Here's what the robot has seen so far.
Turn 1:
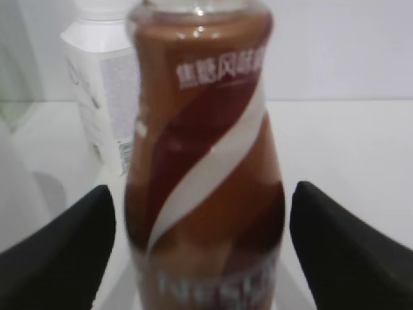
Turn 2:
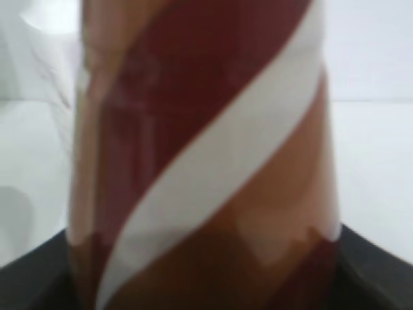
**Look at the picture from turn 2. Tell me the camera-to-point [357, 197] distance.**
That's 9.3 inches.

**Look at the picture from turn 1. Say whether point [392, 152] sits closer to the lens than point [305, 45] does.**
yes

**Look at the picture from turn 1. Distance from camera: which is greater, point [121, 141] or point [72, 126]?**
Point [72, 126] is farther.

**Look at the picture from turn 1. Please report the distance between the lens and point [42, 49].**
12.4 inches or so.

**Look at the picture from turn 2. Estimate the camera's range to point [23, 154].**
It's about 11.2 inches away.

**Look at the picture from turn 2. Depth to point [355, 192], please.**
Approximately 9.5 inches.

